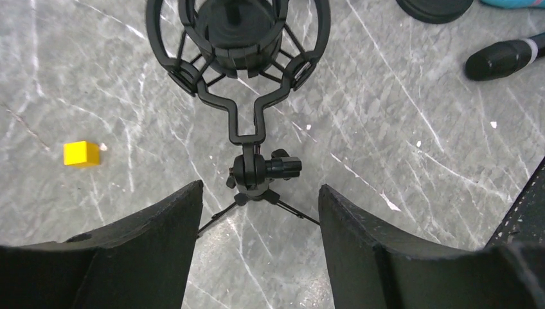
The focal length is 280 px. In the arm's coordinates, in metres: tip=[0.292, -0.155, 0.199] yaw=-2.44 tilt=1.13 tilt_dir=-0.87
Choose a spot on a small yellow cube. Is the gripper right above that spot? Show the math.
Small yellow cube: pixel (82, 151)
Where the gripper would land: (260, 188)
Offset right in the image: about -0.211 m
Offset up in the image: about 0.059 m
Image right, in the arm's axes = (cos(yaw), sin(yaw)) = (cos(-2.44), sin(-2.44)) = (-0.764, -0.645)
Image up, in the arm's axes = (-sin(yaw), cos(yaw)) = (0.645, -0.764)
Move = offset right * image right + offset up * image up = -0.211 * (-0.764, -0.645) + 0.059 * (0.645, -0.764) = (0.199, 0.091) m
New position = tip + move = (0.292, -0.155) + (0.199, 0.091) = (0.491, -0.064) m
Length of the move = sqrt(0.199^2 + 0.091^2) = 0.219 m
Lined up (within 0.02 m)? 0.219 >= 0.02, so no
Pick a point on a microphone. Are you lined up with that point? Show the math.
Microphone: pixel (502, 59)
Where the gripper would land: (260, 188)
Offset right in the image: about 0.287 m
Offset up in the image: about 0.178 m
Image right, in the arm's axes = (cos(yaw), sin(yaw)) = (cos(-2.44), sin(-2.44)) = (-0.764, -0.645)
Image up, in the arm's axes = (-sin(yaw), cos(yaw)) = (0.645, -0.764)
Move = offset right * image right + offset up * image up = 0.287 * (-0.764, -0.645) + 0.178 * (0.645, -0.764) = (-0.104, -0.321) m
New position = tip + move = (0.292, -0.155) + (-0.104, -0.321) = (0.188, -0.476) m
Length of the move = sqrt((-0.104)^2 + (-0.321)^2) = 0.337 m
Lined up (within 0.02 m)? 0.337 >= 0.02, so no
